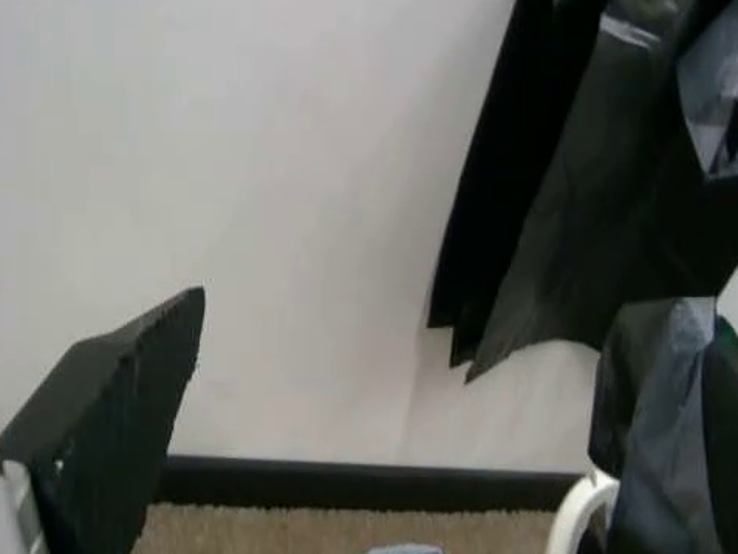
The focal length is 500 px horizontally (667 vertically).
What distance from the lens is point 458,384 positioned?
568mm

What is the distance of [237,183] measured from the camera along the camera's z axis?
41.2 cm

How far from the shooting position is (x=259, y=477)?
541 mm

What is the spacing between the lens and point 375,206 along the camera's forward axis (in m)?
0.45

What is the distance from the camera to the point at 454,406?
580mm

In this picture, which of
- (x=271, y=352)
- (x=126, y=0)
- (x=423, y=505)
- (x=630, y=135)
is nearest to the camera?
(x=126, y=0)

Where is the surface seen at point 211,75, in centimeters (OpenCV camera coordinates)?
(-11.6, -11.2, 37.4)

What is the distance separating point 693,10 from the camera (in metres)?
0.38

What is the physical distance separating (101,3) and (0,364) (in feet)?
0.83

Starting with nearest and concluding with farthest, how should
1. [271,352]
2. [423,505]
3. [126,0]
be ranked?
[126,0] < [271,352] < [423,505]

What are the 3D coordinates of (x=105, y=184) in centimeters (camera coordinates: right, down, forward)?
(-20.3, -5.3, 38.7)

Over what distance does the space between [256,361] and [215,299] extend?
66 mm

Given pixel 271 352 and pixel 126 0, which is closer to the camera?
pixel 126 0

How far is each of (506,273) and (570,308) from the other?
14.5 centimetres

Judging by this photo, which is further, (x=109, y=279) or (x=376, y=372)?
(x=376, y=372)

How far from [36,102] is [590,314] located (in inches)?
20.25

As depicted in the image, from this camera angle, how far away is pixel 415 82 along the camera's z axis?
1.360 ft

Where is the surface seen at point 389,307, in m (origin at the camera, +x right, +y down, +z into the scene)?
(0.020, 0.023, 0.499)

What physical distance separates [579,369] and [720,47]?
0.30m

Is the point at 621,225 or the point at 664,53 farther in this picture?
the point at 621,225

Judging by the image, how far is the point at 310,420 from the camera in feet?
1.75

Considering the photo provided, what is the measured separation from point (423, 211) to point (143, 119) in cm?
24.0

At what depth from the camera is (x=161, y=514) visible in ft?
1.69
